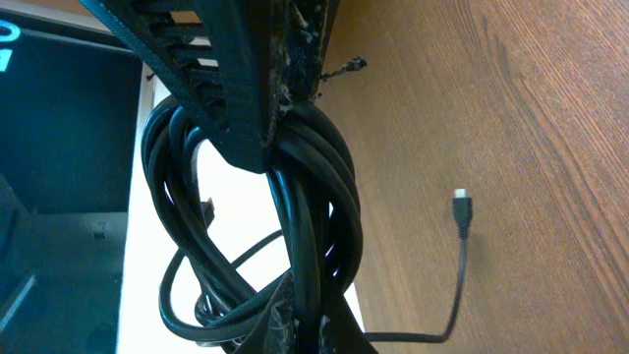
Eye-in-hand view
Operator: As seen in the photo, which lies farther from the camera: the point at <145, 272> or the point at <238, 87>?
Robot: The point at <145, 272>.
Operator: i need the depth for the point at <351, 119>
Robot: Roughly 66 centimetres.
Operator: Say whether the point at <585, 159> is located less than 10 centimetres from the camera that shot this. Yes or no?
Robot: No.
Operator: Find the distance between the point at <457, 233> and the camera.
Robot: Roughly 41 centimetres.
